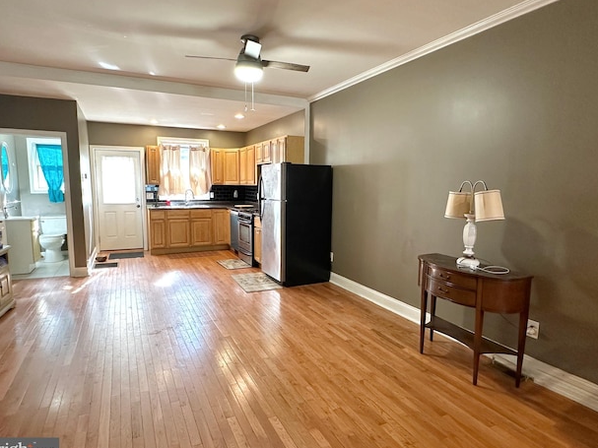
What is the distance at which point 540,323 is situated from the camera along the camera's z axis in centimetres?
245

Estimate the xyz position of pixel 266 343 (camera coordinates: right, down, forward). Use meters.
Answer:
(-0.28, 1.03, 3.01)

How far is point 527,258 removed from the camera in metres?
2.52

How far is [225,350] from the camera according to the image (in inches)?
113

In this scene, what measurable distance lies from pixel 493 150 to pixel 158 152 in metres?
6.13

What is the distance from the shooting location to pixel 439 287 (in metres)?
2.59

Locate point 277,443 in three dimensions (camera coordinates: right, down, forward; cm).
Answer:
(-11, 116, 183)

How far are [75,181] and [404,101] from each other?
4.45m

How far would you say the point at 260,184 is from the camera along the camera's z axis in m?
5.23

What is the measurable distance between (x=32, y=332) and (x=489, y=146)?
4.26 metres

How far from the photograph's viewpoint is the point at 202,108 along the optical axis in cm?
535

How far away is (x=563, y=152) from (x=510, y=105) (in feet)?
1.74

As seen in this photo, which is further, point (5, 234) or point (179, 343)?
point (5, 234)

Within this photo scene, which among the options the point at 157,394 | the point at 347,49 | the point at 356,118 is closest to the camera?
the point at 157,394

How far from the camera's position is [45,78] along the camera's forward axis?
3810mm

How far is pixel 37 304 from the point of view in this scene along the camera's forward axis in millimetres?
3876

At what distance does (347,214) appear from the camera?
459cm

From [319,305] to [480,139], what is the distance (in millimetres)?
2343

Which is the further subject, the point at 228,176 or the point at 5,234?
the point at 228,176

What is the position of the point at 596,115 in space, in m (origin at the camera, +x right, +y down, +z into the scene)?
(1.82, -0.66, 2.15)

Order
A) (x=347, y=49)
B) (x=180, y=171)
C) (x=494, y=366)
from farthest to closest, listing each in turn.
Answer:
1. (x=180, y=171)
2. (x=347, y=49)
3. (x=494, y=366)

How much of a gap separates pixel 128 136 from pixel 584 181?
7.11 m

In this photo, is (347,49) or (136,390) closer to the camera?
(136,390)
